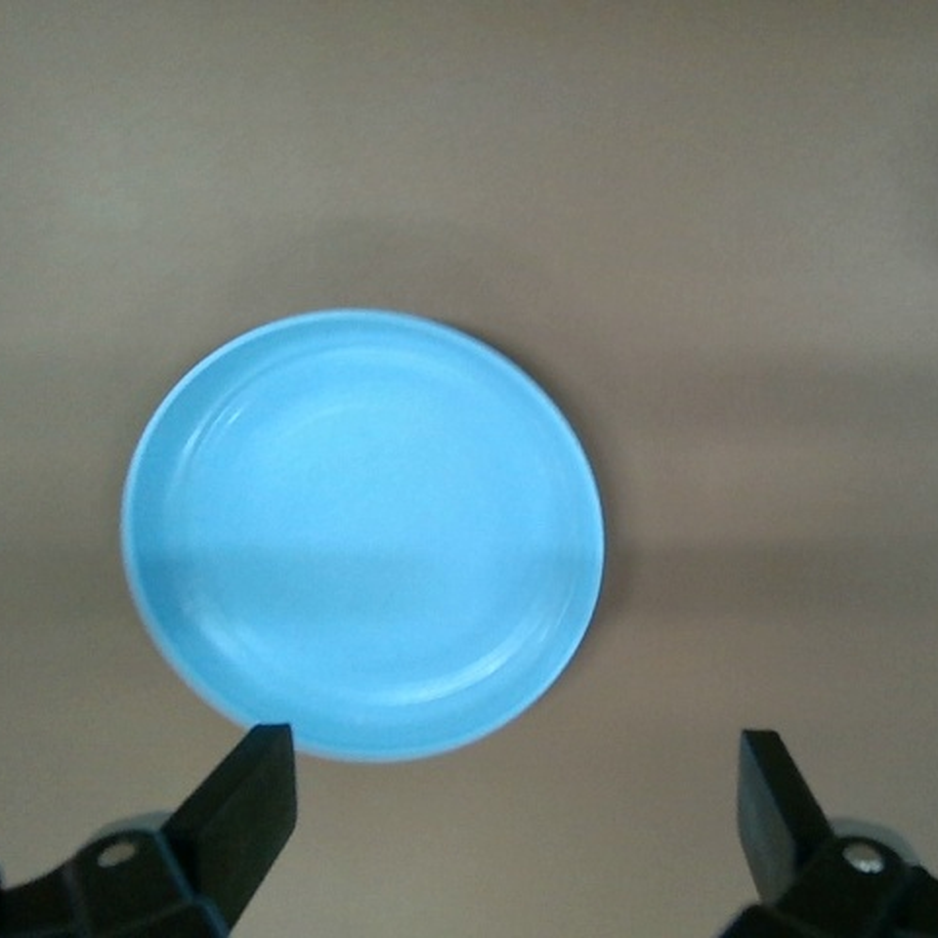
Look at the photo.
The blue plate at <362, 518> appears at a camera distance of 32.9 cm.
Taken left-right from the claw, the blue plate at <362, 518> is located 8.0 cm left.
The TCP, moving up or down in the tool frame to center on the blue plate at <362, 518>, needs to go 2.0 cm up.
